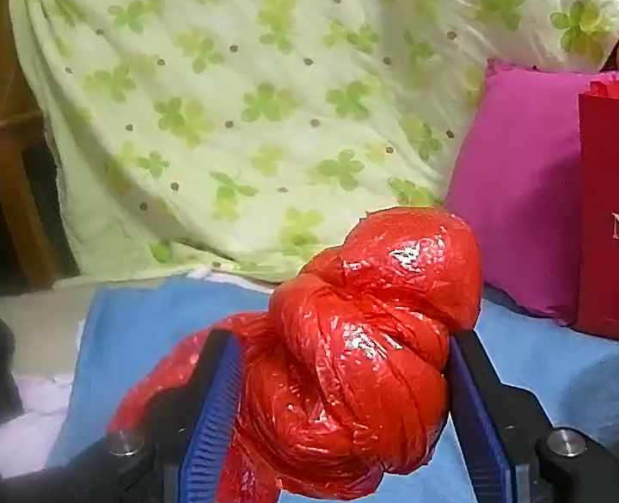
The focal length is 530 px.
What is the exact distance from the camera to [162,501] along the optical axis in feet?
0.228

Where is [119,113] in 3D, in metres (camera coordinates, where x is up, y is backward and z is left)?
(0.306, -1.110, 0.435)

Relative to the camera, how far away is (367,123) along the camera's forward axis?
46.68 inches

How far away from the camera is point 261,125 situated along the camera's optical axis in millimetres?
1178

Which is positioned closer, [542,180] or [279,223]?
[542,180]

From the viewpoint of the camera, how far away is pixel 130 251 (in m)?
1.224

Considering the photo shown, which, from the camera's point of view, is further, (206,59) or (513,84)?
(206,59)

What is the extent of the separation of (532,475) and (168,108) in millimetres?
1180

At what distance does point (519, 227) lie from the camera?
708 millimetres

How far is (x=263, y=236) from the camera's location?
110.2cm

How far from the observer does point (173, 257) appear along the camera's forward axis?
1.186 m

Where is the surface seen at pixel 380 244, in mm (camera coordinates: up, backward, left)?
(1, -117, -16)

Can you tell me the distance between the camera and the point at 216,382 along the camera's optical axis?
0.321 ft

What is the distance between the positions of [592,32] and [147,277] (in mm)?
947

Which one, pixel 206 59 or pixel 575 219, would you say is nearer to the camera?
pixel 575 219

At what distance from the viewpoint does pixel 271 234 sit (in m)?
1.106

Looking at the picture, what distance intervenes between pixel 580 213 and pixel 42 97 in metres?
1.154

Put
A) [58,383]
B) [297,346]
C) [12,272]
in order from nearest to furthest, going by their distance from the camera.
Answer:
[297,346]
[58,383]
[12,272]

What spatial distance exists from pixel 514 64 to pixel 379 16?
384 millimetres

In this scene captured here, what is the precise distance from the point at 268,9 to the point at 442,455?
100.5cm

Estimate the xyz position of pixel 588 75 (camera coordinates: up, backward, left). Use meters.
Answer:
(0.260, -0.682, -0.420)

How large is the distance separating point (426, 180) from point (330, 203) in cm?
22.6

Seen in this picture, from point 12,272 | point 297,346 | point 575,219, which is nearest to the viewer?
point 297,346
